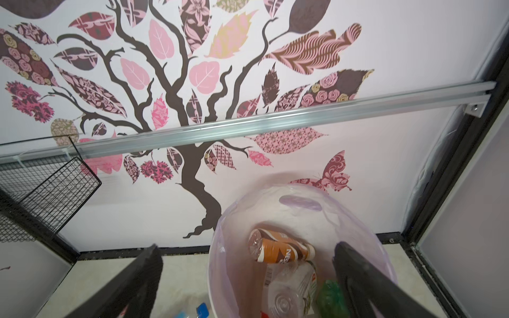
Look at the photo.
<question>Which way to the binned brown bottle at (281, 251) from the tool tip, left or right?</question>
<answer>right</answer>
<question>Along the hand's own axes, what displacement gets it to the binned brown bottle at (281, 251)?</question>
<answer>Right 6.4 cm, down 23.3 cm, forward 17.3 cm.</answer>
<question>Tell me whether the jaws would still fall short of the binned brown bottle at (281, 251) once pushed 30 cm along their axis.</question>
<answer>No.</answer>
